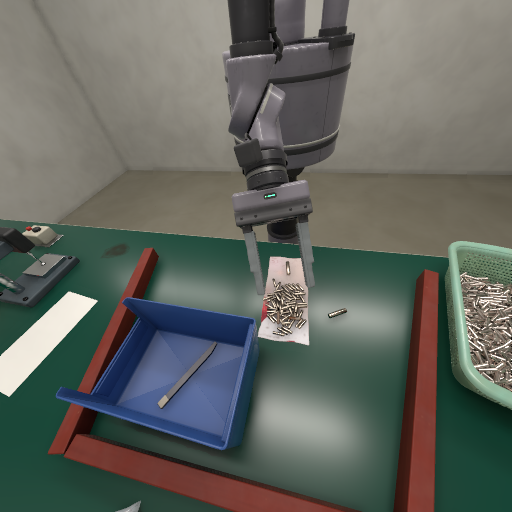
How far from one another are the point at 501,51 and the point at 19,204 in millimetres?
4081

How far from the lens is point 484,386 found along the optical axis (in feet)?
0.884

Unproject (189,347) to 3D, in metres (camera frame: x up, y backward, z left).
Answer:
(-0.183, -0.412, 0.133)

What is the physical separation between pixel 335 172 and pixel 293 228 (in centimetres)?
182.0

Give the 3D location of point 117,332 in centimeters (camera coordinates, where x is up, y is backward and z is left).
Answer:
(-15.3, -41.4, 27.8)

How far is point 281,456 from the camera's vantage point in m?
0.298

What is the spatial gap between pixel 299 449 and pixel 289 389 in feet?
0.246

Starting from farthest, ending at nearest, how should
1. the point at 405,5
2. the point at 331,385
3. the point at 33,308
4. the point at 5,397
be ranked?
the point at 405,5 → the point at 33,308 → the point at 5,397 → the point at 331,385

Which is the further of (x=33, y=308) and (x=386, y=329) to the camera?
(x=33, y=308)

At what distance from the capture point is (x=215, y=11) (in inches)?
64.94

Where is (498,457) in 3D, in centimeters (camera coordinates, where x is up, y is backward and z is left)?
(-27.2, -27.8, -32.7)

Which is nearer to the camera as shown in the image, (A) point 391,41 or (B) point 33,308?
(B) point 33,308

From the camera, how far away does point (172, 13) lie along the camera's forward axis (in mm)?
1709

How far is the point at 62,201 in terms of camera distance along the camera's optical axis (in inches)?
87.20

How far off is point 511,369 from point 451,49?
7.698 feet

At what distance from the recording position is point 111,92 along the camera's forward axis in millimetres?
2255

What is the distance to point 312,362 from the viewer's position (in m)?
0.377

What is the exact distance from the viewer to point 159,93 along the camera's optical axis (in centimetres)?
216.2

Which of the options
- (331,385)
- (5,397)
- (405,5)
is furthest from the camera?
(405,5)

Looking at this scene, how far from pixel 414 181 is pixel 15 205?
12.475ft

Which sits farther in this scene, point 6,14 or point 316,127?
point 6,14

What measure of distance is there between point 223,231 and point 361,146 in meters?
1.670

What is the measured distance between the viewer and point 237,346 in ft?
1.327
